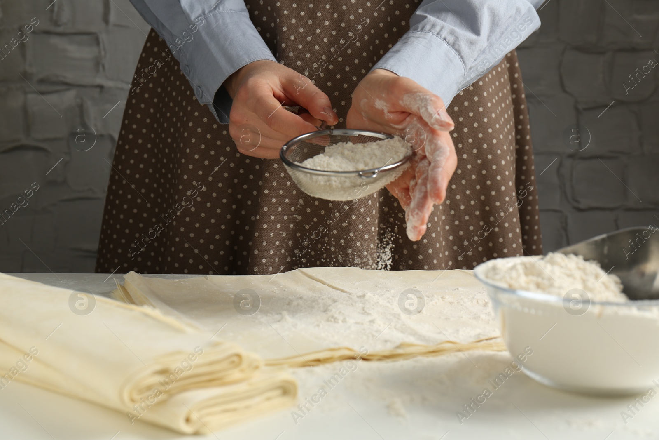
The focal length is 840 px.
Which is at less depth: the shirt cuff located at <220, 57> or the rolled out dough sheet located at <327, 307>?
the rolled out dough sheet
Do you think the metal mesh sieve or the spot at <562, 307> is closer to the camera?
the spot at <562, 307>
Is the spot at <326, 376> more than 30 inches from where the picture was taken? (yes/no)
no
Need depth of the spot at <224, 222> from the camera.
33.0 inches
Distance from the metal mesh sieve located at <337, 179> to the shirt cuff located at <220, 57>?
7.7 inches
